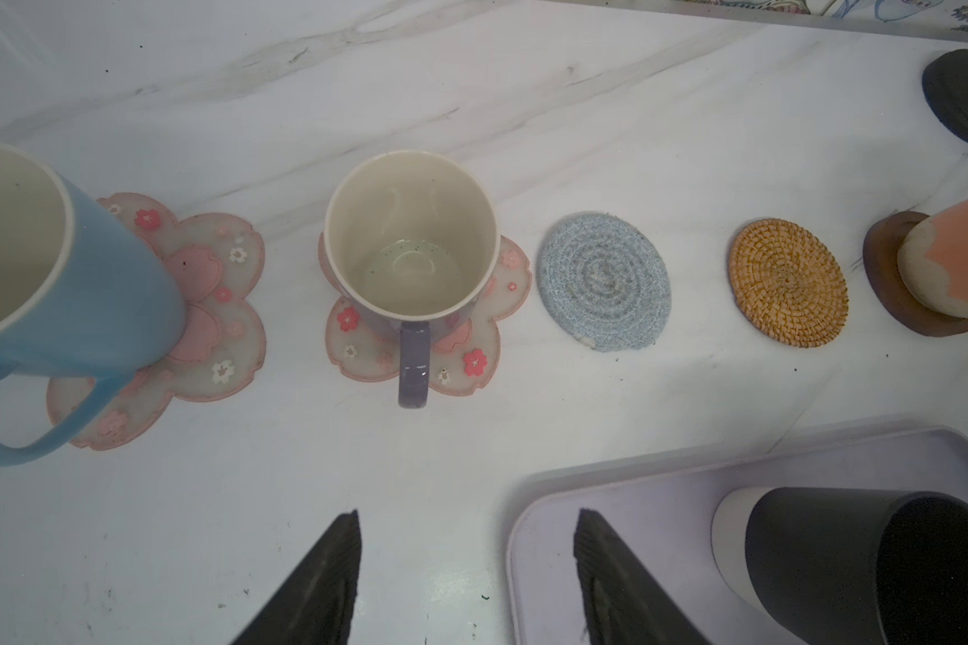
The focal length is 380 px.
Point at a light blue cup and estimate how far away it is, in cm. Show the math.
Location: (57, 297)
Endpoints: (60, 177), (60, 445)
Size in the image = 445 − 177 = 268 px
Physical size ≈ 10.9 cm
Distance = focal length × physical size / size in the image = 380 × 10.9 / 268 = 15.5 cm
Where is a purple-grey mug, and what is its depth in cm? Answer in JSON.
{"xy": [414, 241], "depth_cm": 27.1}
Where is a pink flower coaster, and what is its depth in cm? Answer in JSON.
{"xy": [211, 248], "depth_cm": 25.8}
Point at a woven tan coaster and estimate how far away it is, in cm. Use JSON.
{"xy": [788, 283], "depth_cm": 31.7}
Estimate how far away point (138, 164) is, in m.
0.27
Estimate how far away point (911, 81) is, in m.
0.42
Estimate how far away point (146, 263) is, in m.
0.20
